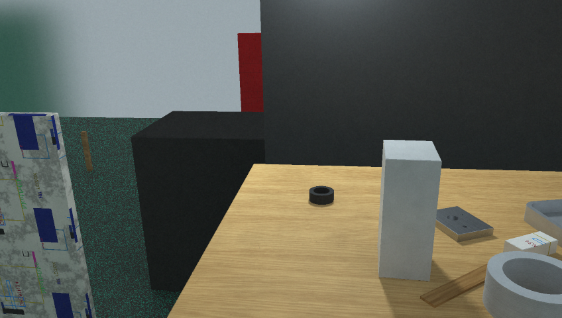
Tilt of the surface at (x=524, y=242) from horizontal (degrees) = 0 degrees
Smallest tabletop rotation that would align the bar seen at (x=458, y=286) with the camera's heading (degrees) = 59 degrees
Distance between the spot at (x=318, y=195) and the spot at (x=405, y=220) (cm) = 27.5 cm
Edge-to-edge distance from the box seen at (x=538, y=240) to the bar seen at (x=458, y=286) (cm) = 3.9 cm
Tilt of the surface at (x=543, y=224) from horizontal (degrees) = 90 degrees
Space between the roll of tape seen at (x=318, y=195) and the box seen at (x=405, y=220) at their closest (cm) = 16.9 cm
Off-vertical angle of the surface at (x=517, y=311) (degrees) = 0 degrees
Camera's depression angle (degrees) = 19 degrees
